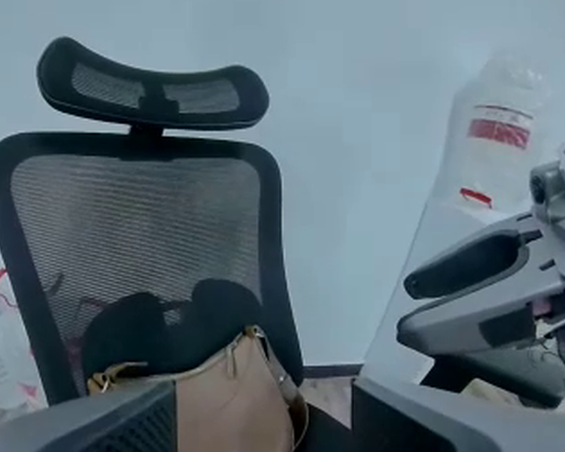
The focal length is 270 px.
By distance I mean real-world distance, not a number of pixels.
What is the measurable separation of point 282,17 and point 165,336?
76.2 centimetres

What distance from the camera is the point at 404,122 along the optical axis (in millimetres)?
773

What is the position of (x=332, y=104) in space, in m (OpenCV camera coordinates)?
(0.139, -0.331, 0.714)

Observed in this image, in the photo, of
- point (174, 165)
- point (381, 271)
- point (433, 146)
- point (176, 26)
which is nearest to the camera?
point (174, 165)

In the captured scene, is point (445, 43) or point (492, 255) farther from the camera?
point (445, 43)

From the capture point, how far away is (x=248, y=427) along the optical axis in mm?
324

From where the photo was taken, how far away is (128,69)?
0.376 meters

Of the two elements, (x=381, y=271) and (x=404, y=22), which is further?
(x=381, y=271)

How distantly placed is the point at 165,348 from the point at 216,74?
1.547 ft

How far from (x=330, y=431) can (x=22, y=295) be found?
53.6cm

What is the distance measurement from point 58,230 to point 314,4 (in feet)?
2.530

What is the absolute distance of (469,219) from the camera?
0.723 m

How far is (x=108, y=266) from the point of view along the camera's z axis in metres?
0.344

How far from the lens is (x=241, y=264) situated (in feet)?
1.579

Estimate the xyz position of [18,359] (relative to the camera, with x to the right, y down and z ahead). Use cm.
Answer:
(-66.5, 32.7, 45.1)

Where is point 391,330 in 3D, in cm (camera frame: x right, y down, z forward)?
(43.5, 40.4, 98.2)

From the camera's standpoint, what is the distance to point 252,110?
44.5 centimetres

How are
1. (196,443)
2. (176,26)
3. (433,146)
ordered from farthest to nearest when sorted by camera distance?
1. (433,146)
2. (176,26)
3. (196,443)

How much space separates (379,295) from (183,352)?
0.806 m

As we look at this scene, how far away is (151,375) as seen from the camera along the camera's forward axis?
32.1cm

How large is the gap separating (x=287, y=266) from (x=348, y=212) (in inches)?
9.99

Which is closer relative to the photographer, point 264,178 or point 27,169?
point 27,169

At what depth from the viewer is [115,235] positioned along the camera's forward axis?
36.8 cm
